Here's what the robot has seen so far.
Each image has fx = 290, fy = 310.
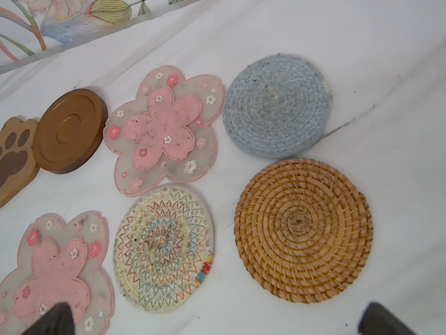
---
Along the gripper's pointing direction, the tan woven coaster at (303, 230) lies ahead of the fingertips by 12.0 centimeters.
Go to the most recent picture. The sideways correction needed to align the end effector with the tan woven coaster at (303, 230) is 7.4 centimeters to the right.
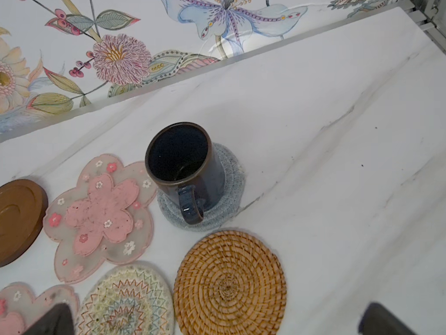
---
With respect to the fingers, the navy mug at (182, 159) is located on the left.
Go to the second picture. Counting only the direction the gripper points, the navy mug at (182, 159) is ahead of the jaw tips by 21.8 centimeters.
